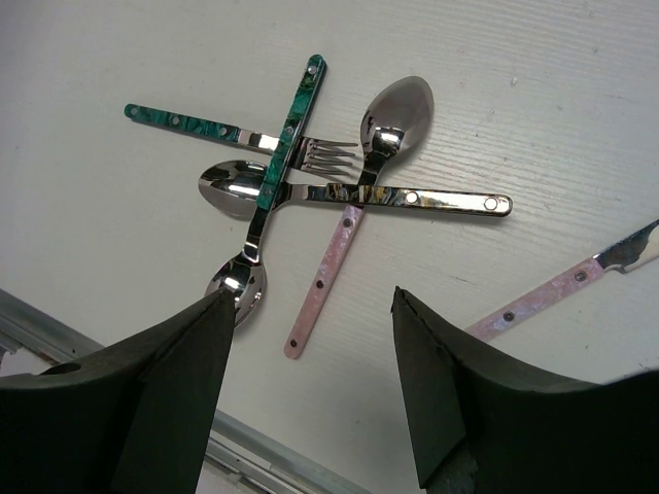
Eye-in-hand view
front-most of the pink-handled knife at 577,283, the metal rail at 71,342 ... The pink-handled knife
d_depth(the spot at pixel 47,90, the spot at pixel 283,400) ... 8.3 cm
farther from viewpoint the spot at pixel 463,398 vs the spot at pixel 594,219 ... The spot at pixel 594,219
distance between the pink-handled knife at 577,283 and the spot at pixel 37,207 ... 44.7 cm
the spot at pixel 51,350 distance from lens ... 36.5 cm
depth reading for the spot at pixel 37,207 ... 37.5 cm
